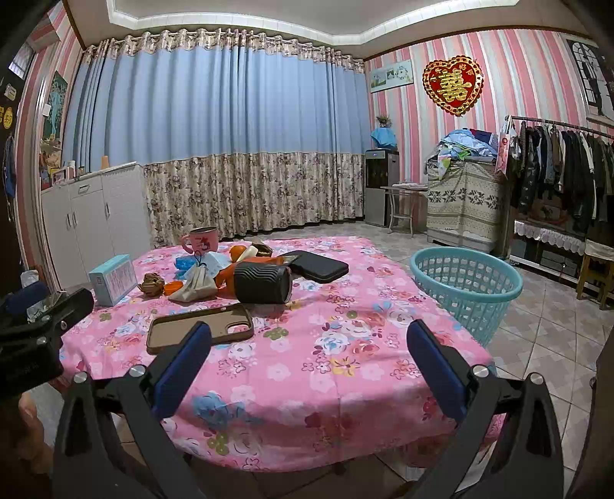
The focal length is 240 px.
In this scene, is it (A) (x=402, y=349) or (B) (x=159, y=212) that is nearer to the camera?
(A) (x=402, y=349)

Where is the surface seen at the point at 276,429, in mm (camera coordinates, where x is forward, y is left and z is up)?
(164, 28, -157)

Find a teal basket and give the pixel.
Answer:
[466, 286]

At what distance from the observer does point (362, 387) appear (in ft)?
0.648

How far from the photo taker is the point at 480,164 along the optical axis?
5.172ft

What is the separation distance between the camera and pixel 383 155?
9.004ft

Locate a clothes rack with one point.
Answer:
[557,173]

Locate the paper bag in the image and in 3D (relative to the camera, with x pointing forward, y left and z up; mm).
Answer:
(195, 288), at (361, 188, -61)

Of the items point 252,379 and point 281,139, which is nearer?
point 252,379

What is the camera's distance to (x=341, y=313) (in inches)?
12.69

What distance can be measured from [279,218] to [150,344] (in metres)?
2.655

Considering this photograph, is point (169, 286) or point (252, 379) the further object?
point (169, 286)

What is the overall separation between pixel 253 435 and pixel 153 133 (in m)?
2.590

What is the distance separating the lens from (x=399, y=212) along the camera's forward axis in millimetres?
2883

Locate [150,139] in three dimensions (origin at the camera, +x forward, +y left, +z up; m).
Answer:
(1.780, 1.578, 1.119)

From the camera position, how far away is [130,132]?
1580mm

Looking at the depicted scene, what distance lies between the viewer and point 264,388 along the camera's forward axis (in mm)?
199

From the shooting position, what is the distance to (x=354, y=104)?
2.869 m

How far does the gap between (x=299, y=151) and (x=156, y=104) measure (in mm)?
1784

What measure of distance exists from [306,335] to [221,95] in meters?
2.672
